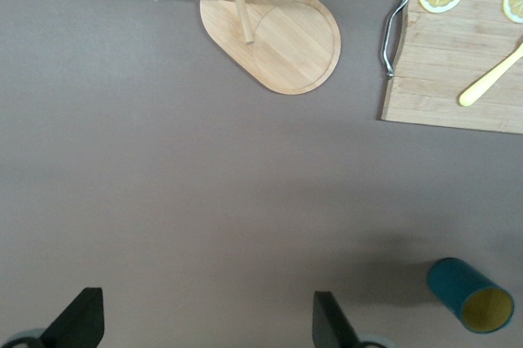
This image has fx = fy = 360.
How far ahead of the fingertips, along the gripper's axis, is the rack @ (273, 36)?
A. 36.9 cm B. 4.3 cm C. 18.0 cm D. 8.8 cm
A. 36.9 cm
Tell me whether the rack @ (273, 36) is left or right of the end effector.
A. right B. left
A. right
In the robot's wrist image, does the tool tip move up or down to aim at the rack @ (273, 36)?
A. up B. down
A. up
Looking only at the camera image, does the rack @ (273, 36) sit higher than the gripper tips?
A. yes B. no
A. yes
